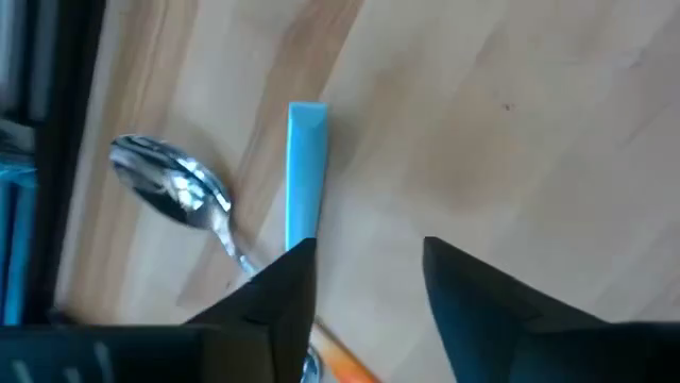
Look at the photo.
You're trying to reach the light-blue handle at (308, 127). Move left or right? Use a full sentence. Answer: Compared with the jaws, the light-blue handle at (308, 127) is off to the left.
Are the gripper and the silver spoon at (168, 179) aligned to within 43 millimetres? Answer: No.
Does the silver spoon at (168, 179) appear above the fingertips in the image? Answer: Yes.
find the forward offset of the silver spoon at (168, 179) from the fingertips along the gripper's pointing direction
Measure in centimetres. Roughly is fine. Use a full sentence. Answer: The fingertips would come level with the silver spoon at (168, 179) after a forward move of 3 centimetres.
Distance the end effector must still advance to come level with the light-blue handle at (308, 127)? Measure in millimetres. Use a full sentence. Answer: To be level with the light-blue handle at (308, 127), the gripper must still advance 21 millimetres.
